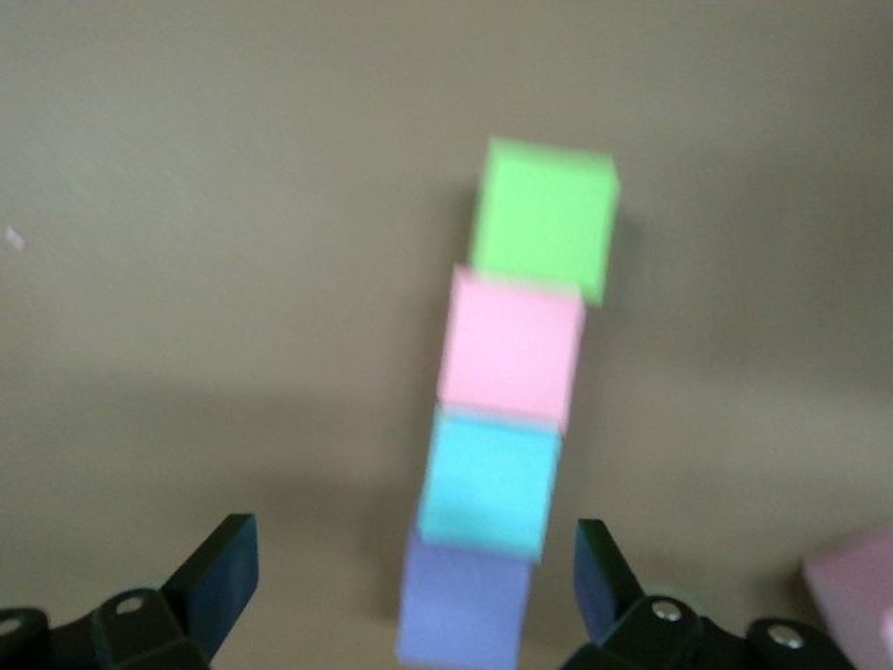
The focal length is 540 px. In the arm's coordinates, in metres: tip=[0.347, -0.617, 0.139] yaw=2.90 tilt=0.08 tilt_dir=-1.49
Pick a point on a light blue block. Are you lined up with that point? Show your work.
Light blue block: at (491, 468)
Spot straight below the gripper: (434, 469)
Offset right in the picture ≈ 0.028 m
Offset up in the picture ≈ 0.001 m
Picture right, in the arm's axes = (cos(yaw), sin(yaw)) = (cos(2.90), sin(2.90)) = (-0.971, 0.239)
Picture up, in the arm's axes = (-sin(yaw), cos(yaw)) = (-0.239, -0.971)
Move = offset right × picture right + offset up × picture up = 0.028 × (-0.971, 0.239) + 0.001 × (-0.239, -0.971) = (-0.027, 0.006) m
Target = tip + move = (0.347, -0.617) + (-0.027, 0.006) = (0.320, -0.611) m
Distance to move = √((-0.027)² + 0.006²) = 0.028 m
Lined up (within 0.02 m)? 0.028 ≥ 0.02, so no
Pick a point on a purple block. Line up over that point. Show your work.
Purple block: at (463, 606)
Spot straight below the gripper: (434, 469)
Offset right in the picture ≈ 0.013 m
Offset up in the picture ≈ -0.068 m
Picture right, in the arm's axes = (cos(yaw), sin(yaw)) = (cos(2.90), sin(2.90)) = (-0.971, 0.239)
Picture up, in the arm's axes = (-sin(yaw), cos(yaw)) = (-0.239, -0.971)
Move = offset right × picture right + offset up × picture up = 0.013 × (-0.971, 0.239) + (-0.068) × (-0.239, -0.971) = (0.004, 0.069) m
Target = tip + move = (0.347, -0.617) + (0.004, 0.069) = (0.351, -0.548) m
Distance to move = √(0.004² + 0.069²) = 0.069 m
Lined up to begin with (within 0.02 m)? 0.069 ≥ 0.02, so no
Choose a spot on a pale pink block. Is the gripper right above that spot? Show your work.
Pale pink block: at (512, 331)
Spot straight below the gripper: (434, 469)
Offset right in the picture ≈ 0.038 m
Offset up in the picture ≈ 0.065 m
Picture right, in the arm's axes = (cos(yaw), sin(yaw)) = (cos(2.90), sin(2.90)) = (-0.971, 0.239)
Picture up, in the arm's axes = (-sin(yaw), cos(yaw)) = (-0.239, -0.971)
Move = offset right × picture right + offset up × picture up = 0.038 × (-0.971, 0.239) + 0.065 × (-0.239, -0.971) = (-0.052, -0.054) m
Target = tip + move = (0.347, -0.617) + (-0.052, -0.054) = (0.295, -0.671) m
Distance to move = √((-0.052)² + (-0.054)²) = 0.075 m
Lined up (within 0.02 m)? 0.075 ≥ 0.02, so no
